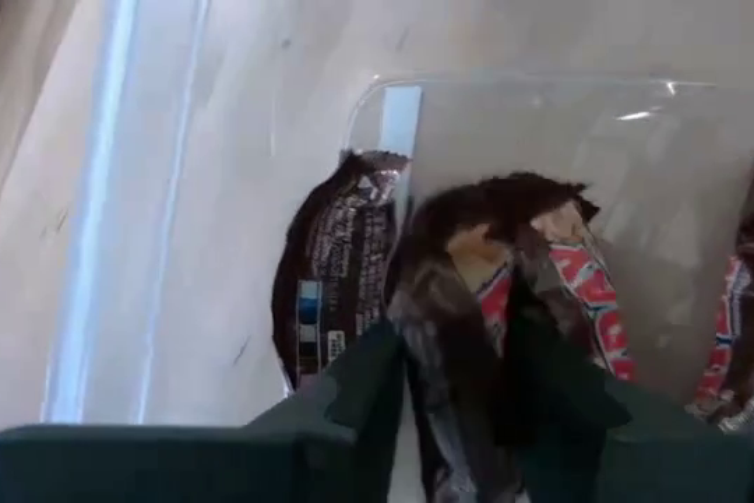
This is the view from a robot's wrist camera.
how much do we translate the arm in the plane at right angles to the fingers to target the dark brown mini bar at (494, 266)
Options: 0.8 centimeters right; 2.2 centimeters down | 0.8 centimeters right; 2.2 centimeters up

0.8 centimeters right; 2.2 centimeters up

